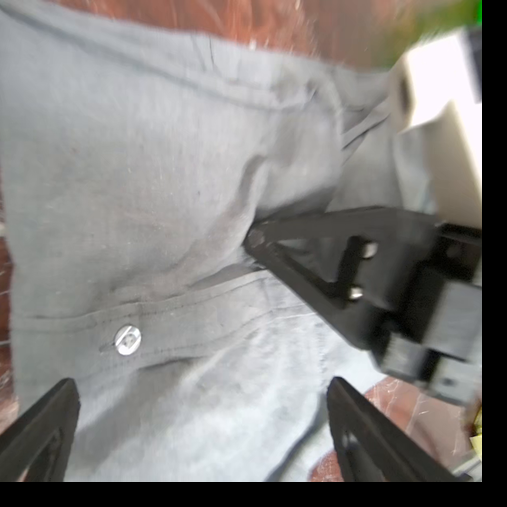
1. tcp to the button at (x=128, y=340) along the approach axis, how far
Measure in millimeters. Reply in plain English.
The approach-axis offset between the TCP and the button at (x=128, y=340) is 39 millimeters.
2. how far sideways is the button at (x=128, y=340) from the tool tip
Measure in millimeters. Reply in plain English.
Seen from the wrist camera, the button at (x=128, y=340) is offset from the fingertips by 36 millimeters left.
